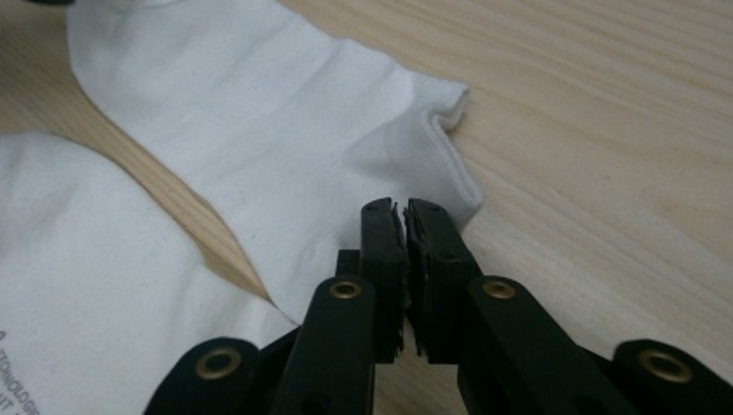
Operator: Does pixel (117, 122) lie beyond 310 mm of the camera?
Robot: nope
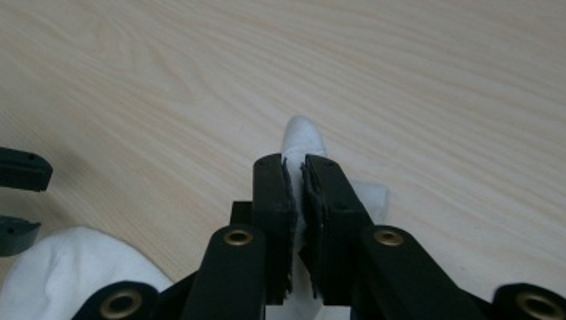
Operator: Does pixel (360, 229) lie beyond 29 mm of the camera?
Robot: yep
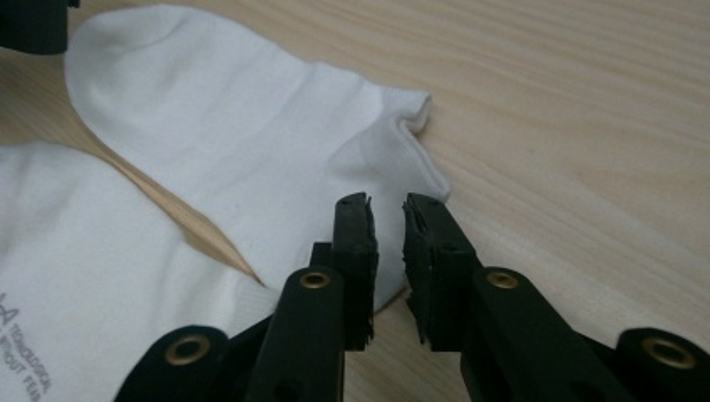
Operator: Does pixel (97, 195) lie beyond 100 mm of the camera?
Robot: yep
